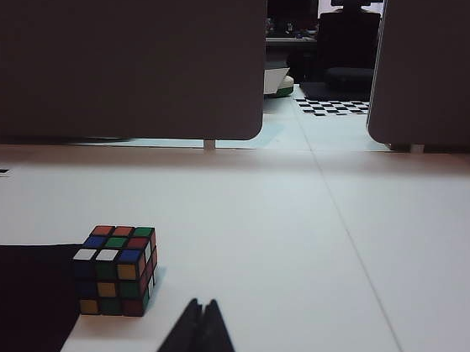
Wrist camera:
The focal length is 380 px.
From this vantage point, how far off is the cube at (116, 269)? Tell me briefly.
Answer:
32 cm.
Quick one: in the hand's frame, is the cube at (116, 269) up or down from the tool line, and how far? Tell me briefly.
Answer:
Shift 16 cm down.
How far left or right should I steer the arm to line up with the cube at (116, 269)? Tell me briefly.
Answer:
Close to 10 cm to the left.
